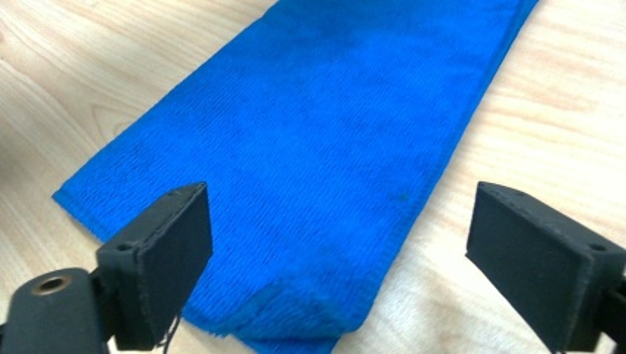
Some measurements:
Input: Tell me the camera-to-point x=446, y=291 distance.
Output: ~4.8 inches
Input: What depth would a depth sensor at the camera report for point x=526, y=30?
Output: ~7.6 inches
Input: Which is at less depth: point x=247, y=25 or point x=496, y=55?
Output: point x=496, y=55
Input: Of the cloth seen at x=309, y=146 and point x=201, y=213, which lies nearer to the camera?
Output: point x=201, y=213
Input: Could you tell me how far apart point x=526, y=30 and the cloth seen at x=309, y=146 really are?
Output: ~6.1 inches
